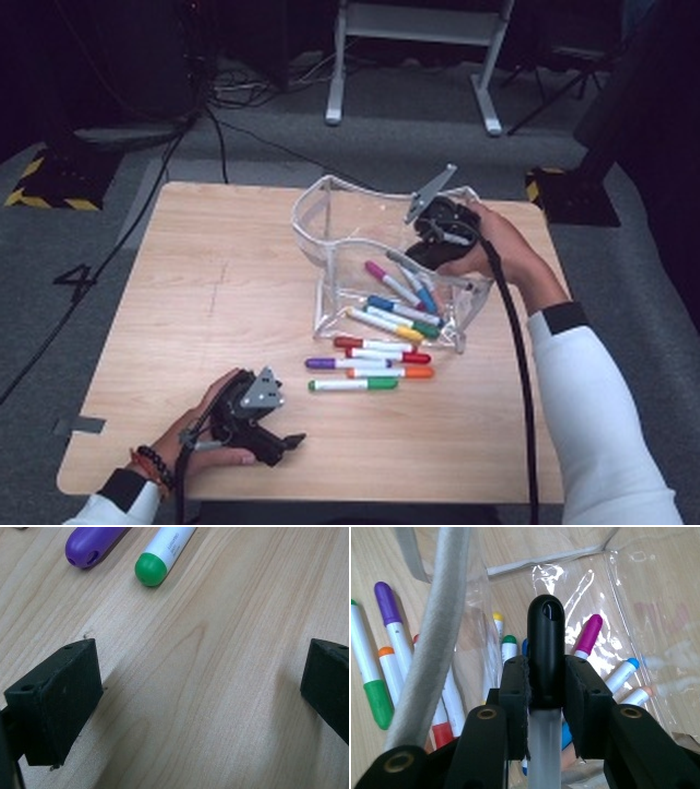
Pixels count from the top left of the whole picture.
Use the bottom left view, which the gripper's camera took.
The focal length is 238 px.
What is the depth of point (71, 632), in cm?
10.9
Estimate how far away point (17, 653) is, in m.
0.10
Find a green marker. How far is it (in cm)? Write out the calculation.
Pixel: (164, 554)
Edge pixels: (149, 543), (176, 560)
Size in pixels = √((176 - 149)² + (560 - 543)²) = 32 px
Physical size ≈ 1.5 cm
Depth = focal length · physical size / size in pixels = 238 · 1.5 / 32 = 11.2 cm
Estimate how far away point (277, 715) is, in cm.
9.5
